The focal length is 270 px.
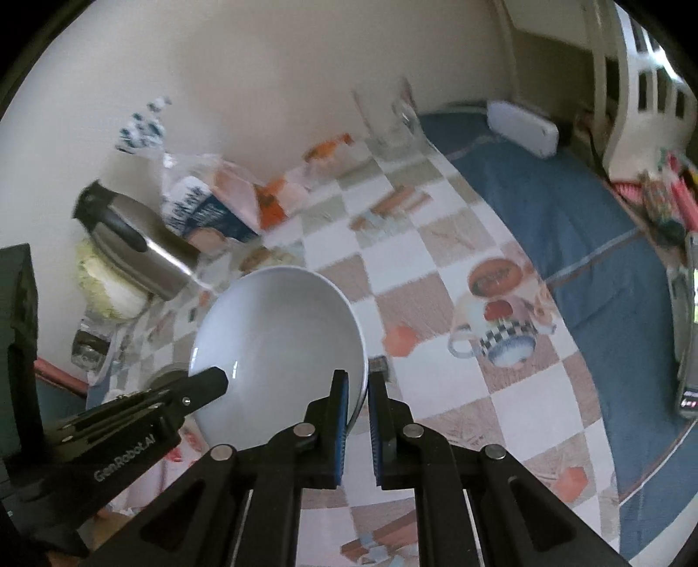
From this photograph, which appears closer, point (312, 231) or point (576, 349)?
point (576, 349)

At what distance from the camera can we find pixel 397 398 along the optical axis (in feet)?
0.69

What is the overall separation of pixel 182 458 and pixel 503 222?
0.44 metres

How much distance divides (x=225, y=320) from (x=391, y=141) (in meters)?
0.35

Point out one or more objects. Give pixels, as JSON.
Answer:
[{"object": "clear glass mug", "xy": [388, 118]}]

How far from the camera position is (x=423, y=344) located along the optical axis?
0.727ft

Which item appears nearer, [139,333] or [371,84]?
[371,84]

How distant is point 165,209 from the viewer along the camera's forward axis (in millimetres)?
306

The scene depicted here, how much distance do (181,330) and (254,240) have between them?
0.629ft

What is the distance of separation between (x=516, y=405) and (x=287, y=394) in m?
0.17

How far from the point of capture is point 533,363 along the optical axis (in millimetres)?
175

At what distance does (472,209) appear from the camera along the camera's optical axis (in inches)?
10.25

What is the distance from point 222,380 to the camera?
0.16m

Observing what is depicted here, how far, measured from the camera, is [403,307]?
0.800 ft

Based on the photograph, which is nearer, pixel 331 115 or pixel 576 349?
pixel 576 349

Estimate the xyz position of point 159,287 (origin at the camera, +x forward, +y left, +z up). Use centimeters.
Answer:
(40.8, 36.9, 3.7)

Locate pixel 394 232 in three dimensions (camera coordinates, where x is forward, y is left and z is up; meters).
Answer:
(0.287, -0.045, 0.083)

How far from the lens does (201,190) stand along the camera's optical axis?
29.4 cm
